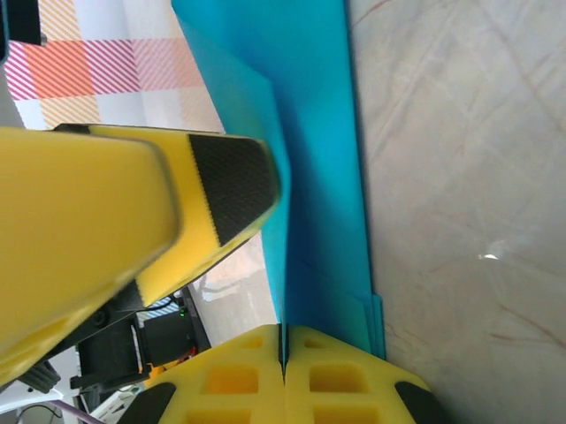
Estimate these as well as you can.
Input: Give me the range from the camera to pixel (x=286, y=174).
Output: About 7.8 cm
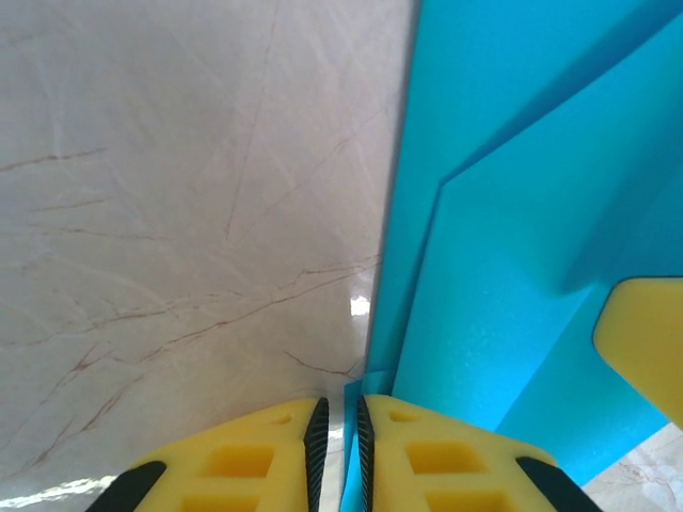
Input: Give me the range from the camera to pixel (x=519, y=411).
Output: About 11.6 cm
